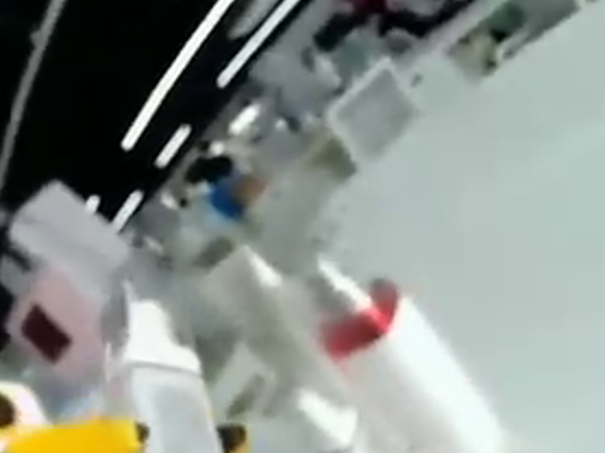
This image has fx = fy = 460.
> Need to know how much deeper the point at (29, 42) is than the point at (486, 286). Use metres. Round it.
2.3
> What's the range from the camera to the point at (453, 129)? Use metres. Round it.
0.9
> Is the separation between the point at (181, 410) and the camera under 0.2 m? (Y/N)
Y
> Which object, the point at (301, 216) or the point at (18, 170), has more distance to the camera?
point at (18, 170)
